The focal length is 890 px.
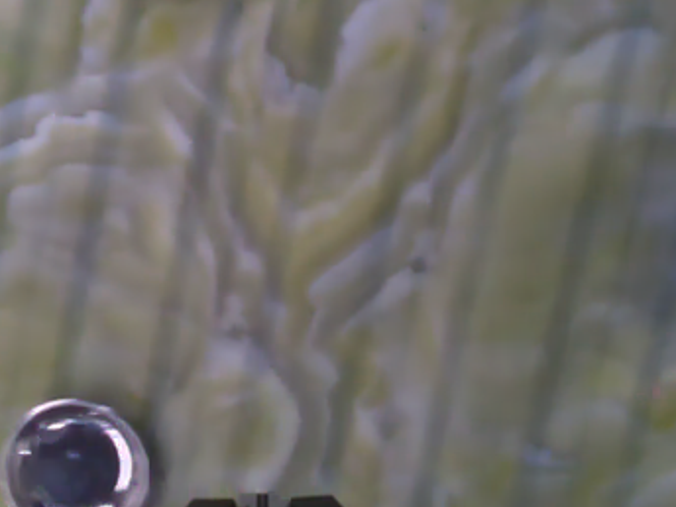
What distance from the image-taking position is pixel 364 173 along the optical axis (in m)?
0.370

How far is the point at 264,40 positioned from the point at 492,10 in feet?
0.306

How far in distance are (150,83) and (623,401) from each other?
237 mm

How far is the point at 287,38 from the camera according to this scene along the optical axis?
0.365 m

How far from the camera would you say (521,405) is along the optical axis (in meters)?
0.378

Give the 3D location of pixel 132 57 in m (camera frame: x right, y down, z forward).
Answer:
(-0.085, -0.081, 0.364)

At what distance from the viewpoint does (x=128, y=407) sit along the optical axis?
373 mm

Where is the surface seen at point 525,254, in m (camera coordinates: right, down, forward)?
(0.077, 0.000, 0.374)

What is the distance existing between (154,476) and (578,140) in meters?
0.227

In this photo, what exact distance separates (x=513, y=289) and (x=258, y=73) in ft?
0.455

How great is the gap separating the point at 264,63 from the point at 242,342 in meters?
0.117

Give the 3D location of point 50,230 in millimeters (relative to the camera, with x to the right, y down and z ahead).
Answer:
(-121, -10, 367)

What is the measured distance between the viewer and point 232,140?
0.367m

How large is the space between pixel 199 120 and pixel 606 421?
0.211m

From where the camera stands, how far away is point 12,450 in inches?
14.43

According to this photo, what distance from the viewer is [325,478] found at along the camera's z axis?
0.377m

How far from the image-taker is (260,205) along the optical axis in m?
0.369

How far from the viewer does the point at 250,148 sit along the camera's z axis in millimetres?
368
